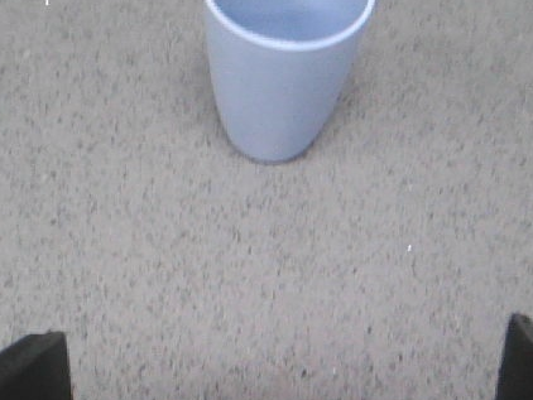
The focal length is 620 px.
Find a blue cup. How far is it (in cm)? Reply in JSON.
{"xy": [287, 14], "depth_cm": 33.1}
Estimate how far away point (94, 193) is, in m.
0.336
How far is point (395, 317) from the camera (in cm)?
32.0
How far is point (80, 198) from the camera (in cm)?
33.3
